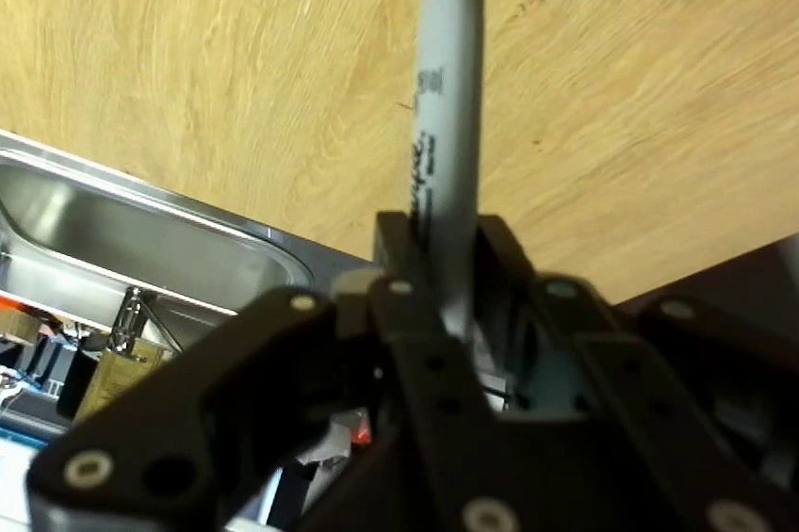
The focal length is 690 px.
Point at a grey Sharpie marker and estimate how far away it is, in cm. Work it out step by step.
Location: (445, 149)
Edges: (412, 145), (478, 147)
Apparent size = sqrt((478 - 412)^2 + (147 - 145)^2) = 66 px
Actual size ≈ 1.5 cm
Distance = focal length * actual size / apparent size = 690 * 1.5 / 66 = 15.7 cm
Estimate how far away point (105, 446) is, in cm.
8.7
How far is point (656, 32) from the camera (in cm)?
35.4
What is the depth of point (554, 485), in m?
0.084
